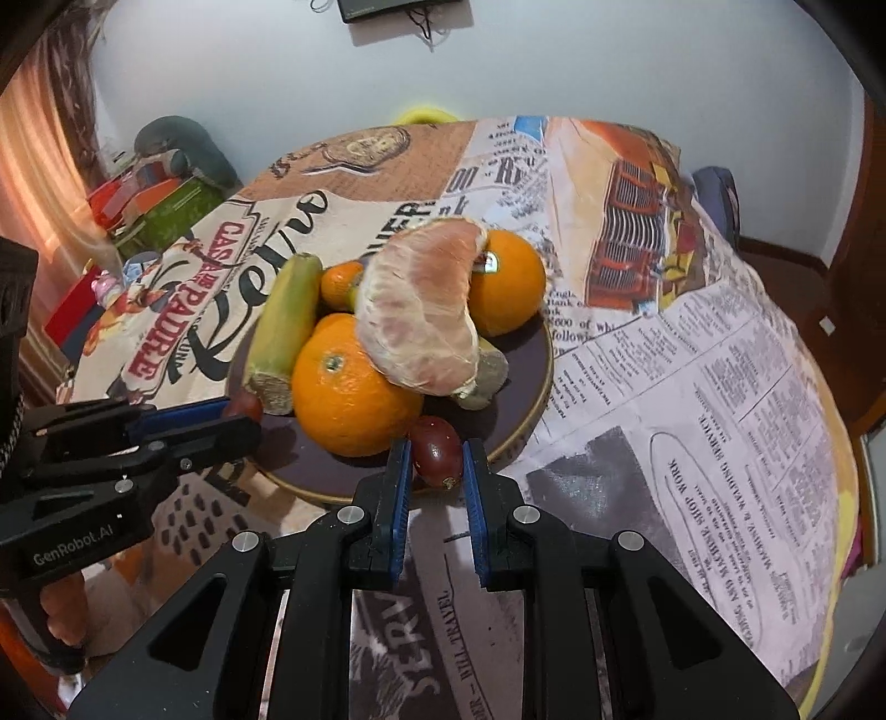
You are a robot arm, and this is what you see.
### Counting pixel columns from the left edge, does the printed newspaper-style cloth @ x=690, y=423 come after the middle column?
yes

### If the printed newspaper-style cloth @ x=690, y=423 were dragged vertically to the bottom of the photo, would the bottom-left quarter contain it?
no

